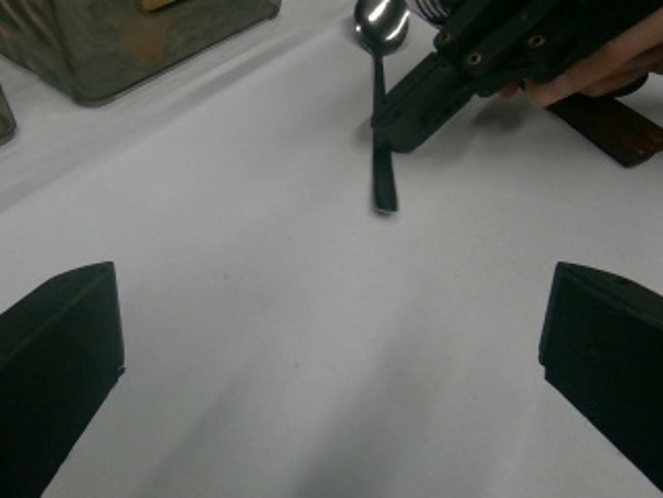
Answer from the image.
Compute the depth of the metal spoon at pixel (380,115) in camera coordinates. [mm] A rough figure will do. 204 millimeters
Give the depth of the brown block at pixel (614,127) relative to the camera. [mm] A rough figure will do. 247 millimeters
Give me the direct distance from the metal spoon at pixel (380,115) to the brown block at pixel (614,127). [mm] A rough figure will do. 132 millimeters
